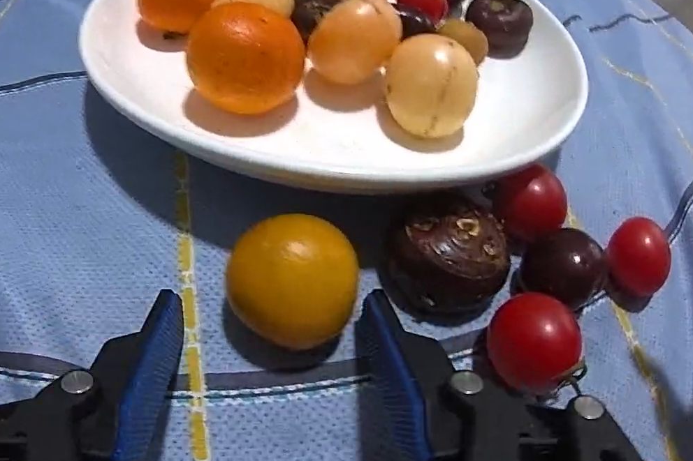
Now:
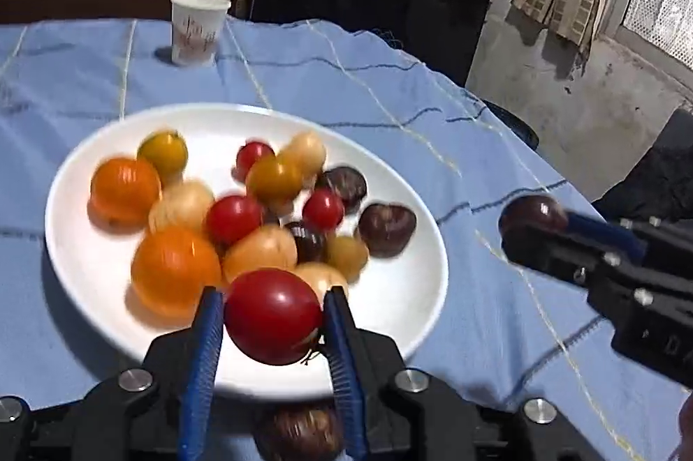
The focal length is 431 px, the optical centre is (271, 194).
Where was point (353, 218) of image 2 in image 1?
[456, 17]
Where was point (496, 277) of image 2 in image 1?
[627, 96]
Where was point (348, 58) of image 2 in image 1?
out of view
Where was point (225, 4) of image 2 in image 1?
out of view
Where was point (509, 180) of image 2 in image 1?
[616, 7]
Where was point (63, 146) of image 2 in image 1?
out of view
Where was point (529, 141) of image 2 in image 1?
hidden
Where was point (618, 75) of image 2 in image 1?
out of view
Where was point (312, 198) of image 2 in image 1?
out of view
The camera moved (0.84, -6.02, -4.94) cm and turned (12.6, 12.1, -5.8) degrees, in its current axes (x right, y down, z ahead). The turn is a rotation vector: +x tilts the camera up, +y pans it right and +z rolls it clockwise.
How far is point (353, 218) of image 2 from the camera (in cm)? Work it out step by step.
In image 1: (456, 17)
Lens distortion: too large to triangulate
Estimated depth ≈ 32.0 cm
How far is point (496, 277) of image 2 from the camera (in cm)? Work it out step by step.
In image 1: (627, 96)
Lens distortion: too large to triangulate
Estimated depth ≈ 30.2 cm
